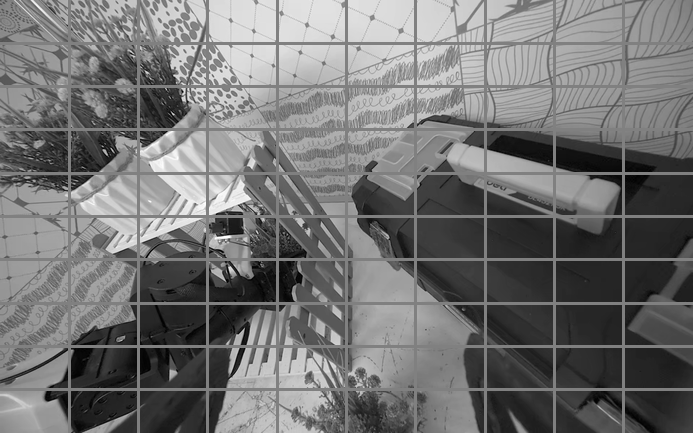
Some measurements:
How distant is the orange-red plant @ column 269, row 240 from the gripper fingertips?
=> 11.7 in
